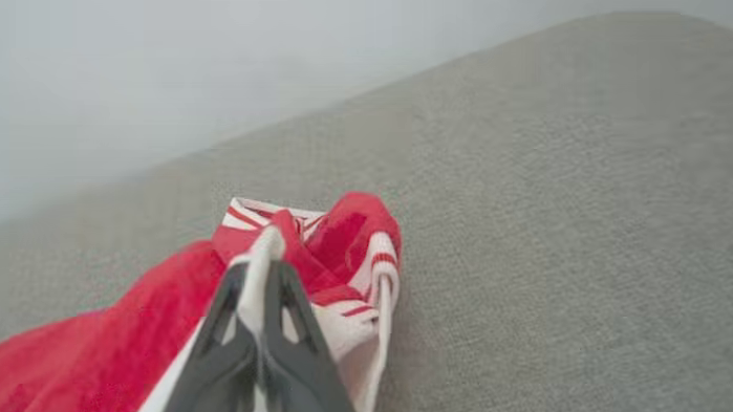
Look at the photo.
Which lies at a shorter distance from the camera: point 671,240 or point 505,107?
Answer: Point 671,240
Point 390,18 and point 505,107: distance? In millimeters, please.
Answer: 224mm
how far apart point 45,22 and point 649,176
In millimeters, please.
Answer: 494mm
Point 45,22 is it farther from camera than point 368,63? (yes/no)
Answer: No
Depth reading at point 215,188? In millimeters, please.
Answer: 354mm
